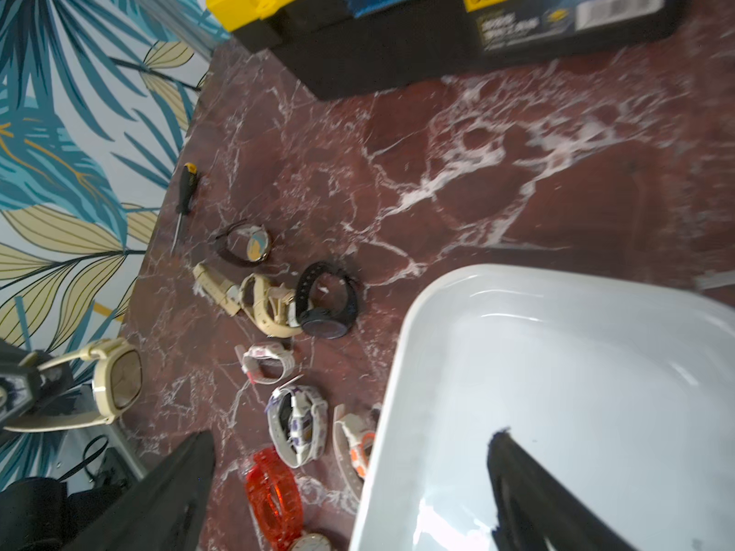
(1) Is distance camera to the surface at 434,153 smaller than 21 in? (yes/no)
Solution: Yes.
(2) Q: distance between the surface at 57,46 and the watch near 116,382? Measure in inches. No need to be exact.
Solution: About 26 in.
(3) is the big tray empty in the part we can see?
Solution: yes, looks empty
(4) Who's closer to the camera, the watch near 116,382 or the surface at 452,412?
Solution: The watch near 116,382.
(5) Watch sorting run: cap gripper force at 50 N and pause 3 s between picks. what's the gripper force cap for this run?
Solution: The gripper force is capped at 50 N.
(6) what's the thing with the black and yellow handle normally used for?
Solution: turning screws
(7) What depth would a depth sensor at the camera report for the surface at 232,403? Measure in inches. No need to be exact.
Solution: About 14 in.
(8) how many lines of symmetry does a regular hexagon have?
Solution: A regular hexagon has six lines of symmetry.
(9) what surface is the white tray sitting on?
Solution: a reddish-brown marbled surface
